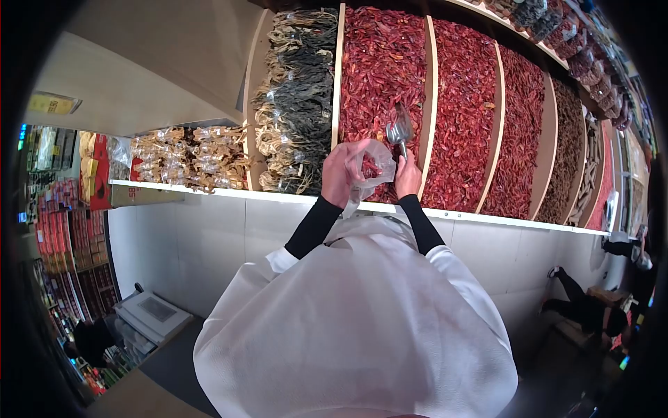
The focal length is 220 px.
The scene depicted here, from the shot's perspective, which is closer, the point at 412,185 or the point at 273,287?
the point at 273,287

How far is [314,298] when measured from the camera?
26.5cm

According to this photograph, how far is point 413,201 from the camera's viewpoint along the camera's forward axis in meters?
0.529

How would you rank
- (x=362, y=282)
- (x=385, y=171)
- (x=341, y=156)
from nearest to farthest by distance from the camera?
(x=362, y=282) < (x=341, y=156) < (x=385, y=171)

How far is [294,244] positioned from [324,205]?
3.85 inches

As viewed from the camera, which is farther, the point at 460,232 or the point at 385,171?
the point at 460,232

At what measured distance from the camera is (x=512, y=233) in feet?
4.624

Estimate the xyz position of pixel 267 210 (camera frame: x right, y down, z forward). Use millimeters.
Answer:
(-554, 10, 1587)

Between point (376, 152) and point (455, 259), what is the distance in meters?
0.298

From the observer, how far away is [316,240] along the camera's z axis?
16.56 inches

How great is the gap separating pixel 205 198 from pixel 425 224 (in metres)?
1.748

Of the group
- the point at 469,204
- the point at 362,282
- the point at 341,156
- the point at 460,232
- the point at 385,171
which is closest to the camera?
the point at 362,282

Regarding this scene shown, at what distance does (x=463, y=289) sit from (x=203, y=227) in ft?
6.515

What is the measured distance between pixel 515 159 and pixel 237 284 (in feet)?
3.008

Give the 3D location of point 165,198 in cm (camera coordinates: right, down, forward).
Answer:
(-162.5, -9.9, 152.3)

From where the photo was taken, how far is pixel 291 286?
0.293 m

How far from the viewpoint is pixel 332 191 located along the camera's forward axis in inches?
15.00

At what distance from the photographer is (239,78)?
1.544 ft

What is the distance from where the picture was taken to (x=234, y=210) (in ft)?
5.247

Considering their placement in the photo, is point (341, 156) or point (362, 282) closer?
point (362, 282)

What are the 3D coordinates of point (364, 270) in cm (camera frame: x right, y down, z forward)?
(3.9, 9.4, 31.8)

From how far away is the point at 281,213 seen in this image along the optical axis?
5.194 ft

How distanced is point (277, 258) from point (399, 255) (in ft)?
0.804
